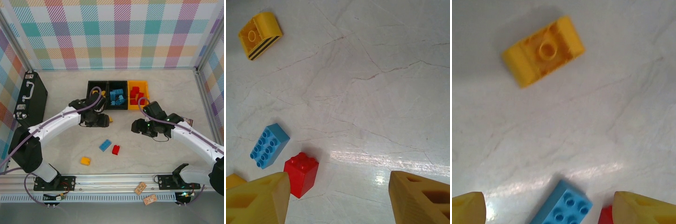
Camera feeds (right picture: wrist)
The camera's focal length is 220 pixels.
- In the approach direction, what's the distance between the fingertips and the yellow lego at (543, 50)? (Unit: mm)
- 106 millimeters
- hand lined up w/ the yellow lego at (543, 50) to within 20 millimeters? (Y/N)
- N
